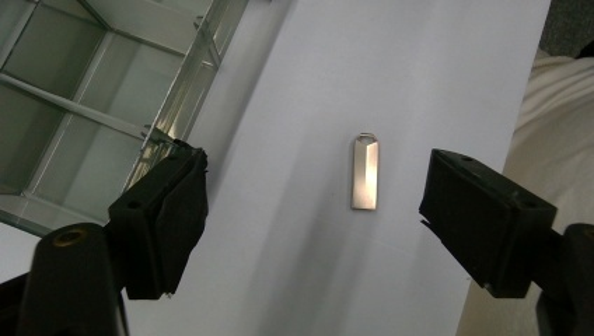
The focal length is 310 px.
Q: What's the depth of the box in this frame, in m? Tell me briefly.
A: 0.16 metres from the camera.
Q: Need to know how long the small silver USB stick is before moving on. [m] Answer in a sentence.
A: That's around 0.04 metres.
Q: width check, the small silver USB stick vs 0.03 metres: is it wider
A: no
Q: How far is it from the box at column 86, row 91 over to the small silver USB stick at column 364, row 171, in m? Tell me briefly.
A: Best guess: 0.15 metres.
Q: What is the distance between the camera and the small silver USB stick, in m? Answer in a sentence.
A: The depth is 0.15 metres.
